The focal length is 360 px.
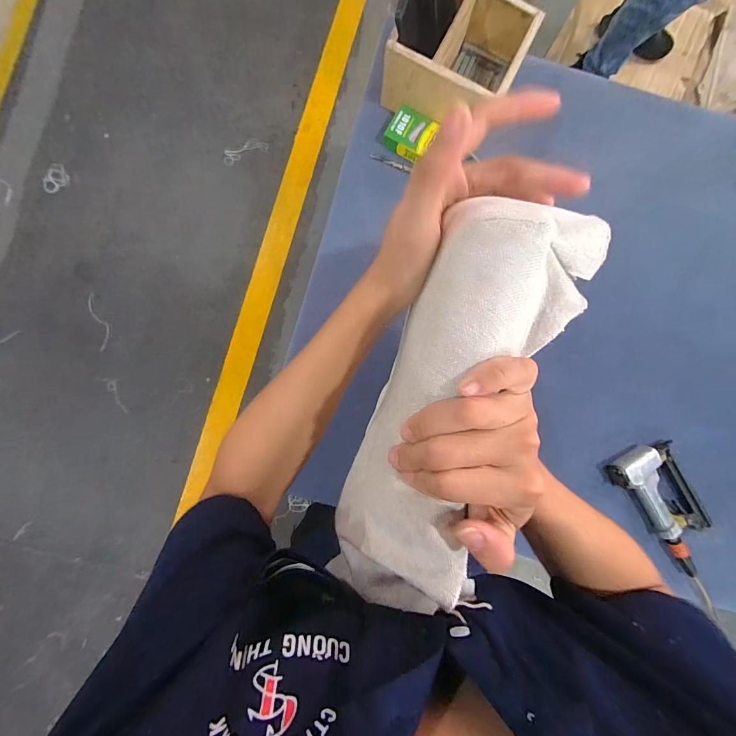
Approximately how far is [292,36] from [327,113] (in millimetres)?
334

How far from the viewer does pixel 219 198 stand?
147.3cm

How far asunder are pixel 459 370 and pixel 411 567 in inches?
5.13

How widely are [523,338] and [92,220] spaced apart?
181.3cm

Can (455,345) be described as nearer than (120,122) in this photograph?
Yes

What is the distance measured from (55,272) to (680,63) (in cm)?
251.7

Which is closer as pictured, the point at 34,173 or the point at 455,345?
the point at 455,345

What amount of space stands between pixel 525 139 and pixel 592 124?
144mm

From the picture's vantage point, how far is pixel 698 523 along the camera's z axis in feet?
2.272

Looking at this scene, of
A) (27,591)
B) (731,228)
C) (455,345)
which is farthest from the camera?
(27,591)

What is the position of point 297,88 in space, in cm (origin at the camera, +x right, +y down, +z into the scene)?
(-28.9, -114.8, 145.7)

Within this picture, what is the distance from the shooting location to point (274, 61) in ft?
4.715

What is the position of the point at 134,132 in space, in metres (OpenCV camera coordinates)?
(-0.943, -0.951, 1.432)

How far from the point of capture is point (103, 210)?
142.9cm

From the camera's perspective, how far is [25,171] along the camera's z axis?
56.78 inches

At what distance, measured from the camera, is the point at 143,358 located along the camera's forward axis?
141.9cm

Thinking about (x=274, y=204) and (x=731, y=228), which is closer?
(x=731, y=228)

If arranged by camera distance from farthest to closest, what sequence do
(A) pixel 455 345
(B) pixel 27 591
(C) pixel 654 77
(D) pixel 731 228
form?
(B) pixel 27 591
(C) pixel 654 77
(D) pixel 731 228
(A) pixel 455 345

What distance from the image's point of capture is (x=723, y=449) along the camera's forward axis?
2.740 feet

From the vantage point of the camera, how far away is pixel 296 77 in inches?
57.31

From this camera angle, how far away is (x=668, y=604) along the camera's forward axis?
0.311m

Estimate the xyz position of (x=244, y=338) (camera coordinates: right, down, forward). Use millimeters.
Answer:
(-501, -120, 1440)

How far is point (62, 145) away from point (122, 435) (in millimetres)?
1212
